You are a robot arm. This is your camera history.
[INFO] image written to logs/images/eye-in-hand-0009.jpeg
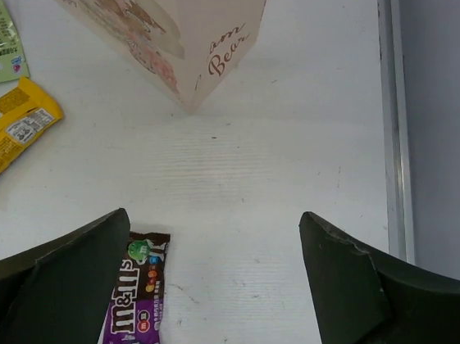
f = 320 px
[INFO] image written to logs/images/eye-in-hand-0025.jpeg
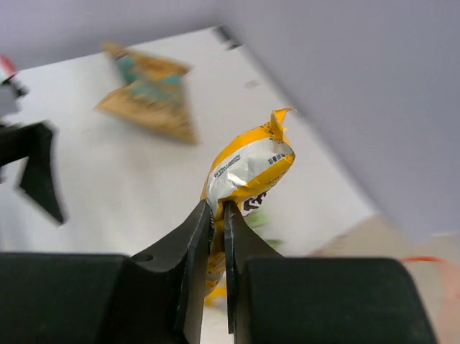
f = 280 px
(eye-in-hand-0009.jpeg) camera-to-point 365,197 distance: 353 mm
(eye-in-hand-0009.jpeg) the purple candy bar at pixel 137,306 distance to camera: 309 mm
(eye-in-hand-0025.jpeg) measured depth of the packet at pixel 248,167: 129 mm
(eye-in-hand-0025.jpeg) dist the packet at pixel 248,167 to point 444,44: 455 mm
